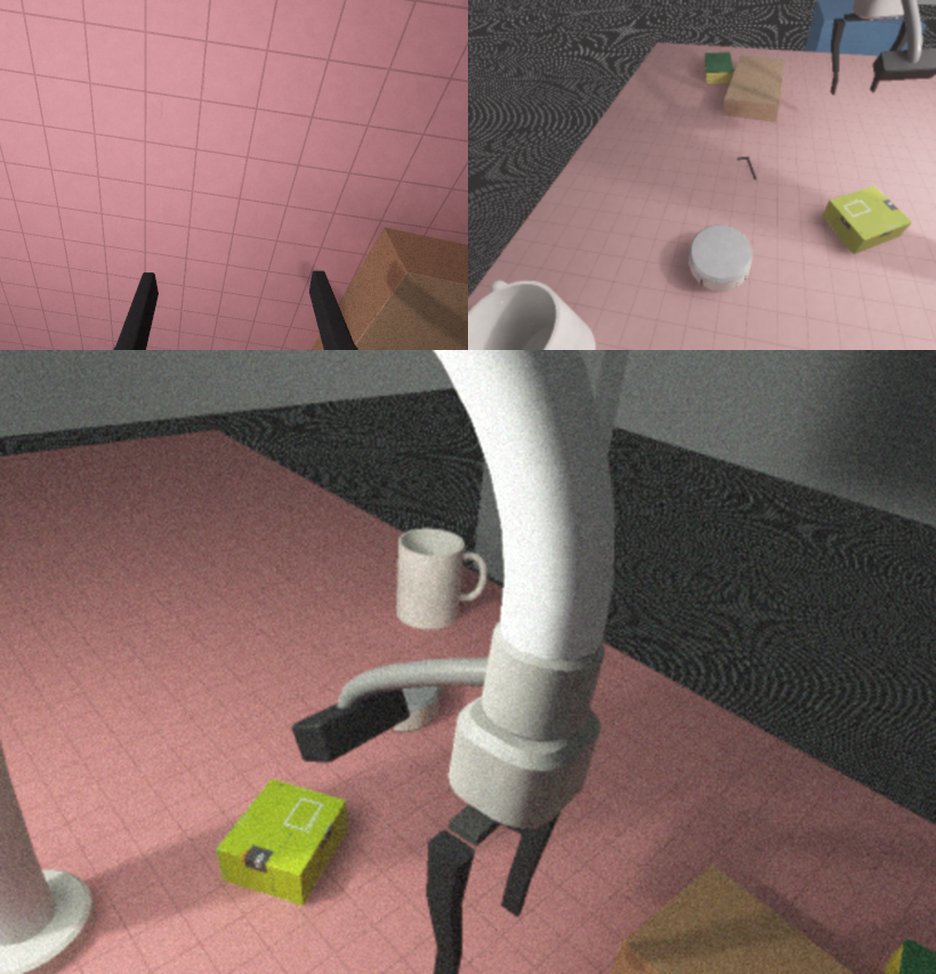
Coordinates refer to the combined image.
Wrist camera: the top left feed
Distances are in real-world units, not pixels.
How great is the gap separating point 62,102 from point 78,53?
37 millimetres

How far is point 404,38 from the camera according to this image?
7.08 inches

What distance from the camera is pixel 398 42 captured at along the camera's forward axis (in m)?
0.181

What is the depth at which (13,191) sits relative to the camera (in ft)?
0.836

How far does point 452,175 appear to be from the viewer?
223 mm

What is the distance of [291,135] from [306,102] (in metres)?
0.023

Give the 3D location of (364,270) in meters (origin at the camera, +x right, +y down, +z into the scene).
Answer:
(0.105, 0.077, 0.264)

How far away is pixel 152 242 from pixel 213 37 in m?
0.174

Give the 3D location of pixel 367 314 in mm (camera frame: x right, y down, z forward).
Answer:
(100, 106, 248)

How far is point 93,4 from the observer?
0.180 metres

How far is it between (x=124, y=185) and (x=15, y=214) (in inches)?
4.19

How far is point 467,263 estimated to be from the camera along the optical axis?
0.764ft

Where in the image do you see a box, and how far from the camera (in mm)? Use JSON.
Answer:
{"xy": [428, 314], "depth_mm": 231}

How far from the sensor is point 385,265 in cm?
23.7

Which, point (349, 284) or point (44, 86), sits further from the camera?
point (349, 284)

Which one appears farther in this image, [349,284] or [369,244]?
[349,284]

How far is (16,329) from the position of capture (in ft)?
1.173
